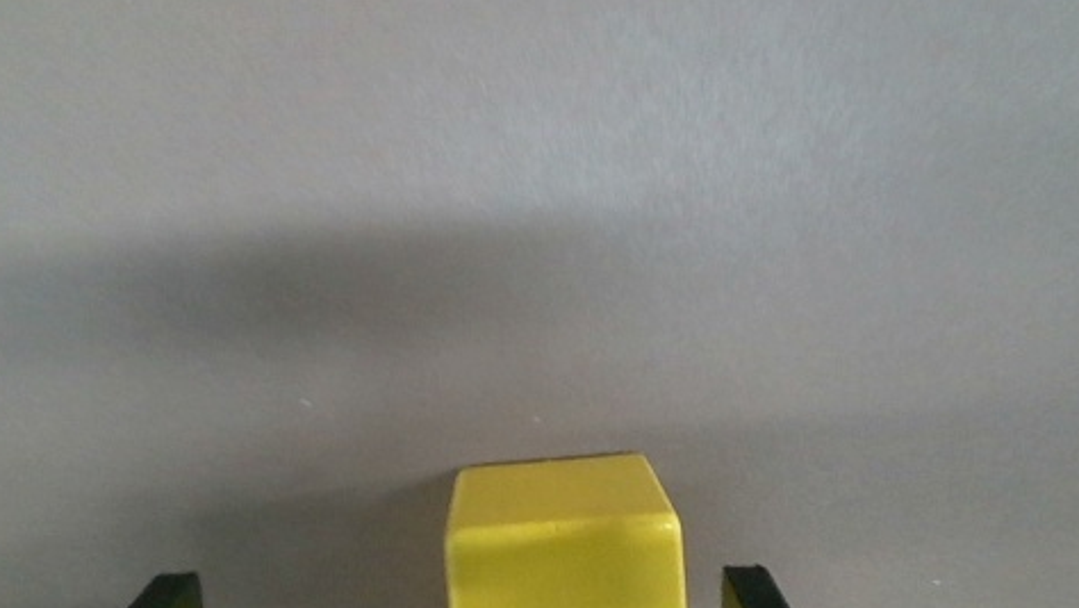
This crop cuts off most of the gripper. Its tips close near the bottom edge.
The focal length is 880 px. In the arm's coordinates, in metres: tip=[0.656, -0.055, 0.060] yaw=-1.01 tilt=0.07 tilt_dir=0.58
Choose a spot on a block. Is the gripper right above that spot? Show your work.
Block: at (563, 602)
Spot straight below the gripper: (469, 553)
Error right in the picture ~ 0.019 m
Error up in the picture ~ -0.011 m
Picture right, in the arm's axes = (cos(yaw), sin(yaw)) = (cos(-1.01), sin(-1.01)) = (0.532, -0.847)
Picture up, in the arm's axes = (-sin(yaw), cos(yaw)) = (0.847, 0.532)
Move = error right * picture right + error up * picture up = 0.019 * (0.532, -0.847) + (-0.011) * (0.847, 0.532) = (0.001, -0.022) m
New position = tip + move = (0.656, -0.055) + (0.001, -0.022) = (0.657, -0.077) m
Length of the move = sqrt(0.001**2 + (-0.022)**2) = 0.022 m
Lined up (within 0.02 m)? 0.022 >= 0.02, so no
